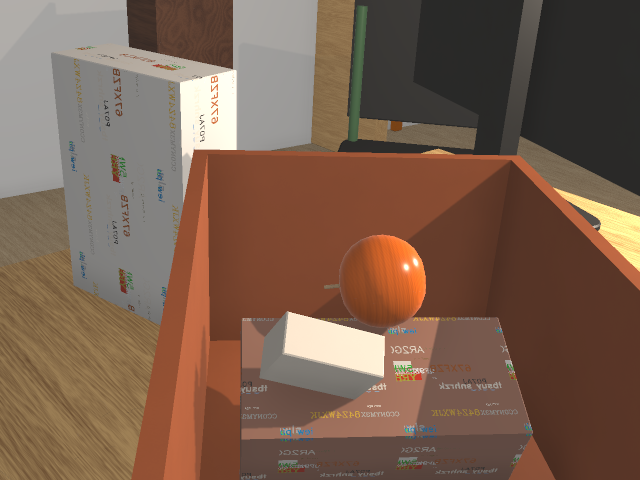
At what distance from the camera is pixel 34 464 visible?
498 millimetres

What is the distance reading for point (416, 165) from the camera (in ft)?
1.930

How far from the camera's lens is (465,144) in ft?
11.986

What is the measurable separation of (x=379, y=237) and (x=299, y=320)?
0.090 meters

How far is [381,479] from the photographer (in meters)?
0.477

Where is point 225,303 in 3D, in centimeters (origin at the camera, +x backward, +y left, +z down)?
(-62.5, 7.9, 5.3)

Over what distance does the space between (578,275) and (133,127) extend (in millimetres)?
354

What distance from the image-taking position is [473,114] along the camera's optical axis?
200.5cm

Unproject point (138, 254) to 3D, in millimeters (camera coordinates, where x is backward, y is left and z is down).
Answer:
(-646, 157, 13)

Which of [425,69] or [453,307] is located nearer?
[453,307]

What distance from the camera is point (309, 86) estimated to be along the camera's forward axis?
3417 millimetres

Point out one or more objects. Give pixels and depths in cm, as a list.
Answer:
- box (396, 423): 44.6 cm

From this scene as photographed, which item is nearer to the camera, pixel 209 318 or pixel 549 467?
pixel 549 467

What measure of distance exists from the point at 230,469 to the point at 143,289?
21.5 cm

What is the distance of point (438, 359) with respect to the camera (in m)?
0.482

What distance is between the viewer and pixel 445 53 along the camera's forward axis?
1041 mm

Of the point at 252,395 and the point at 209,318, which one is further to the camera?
the point at 209,318

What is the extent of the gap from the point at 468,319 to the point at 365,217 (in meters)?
0.135
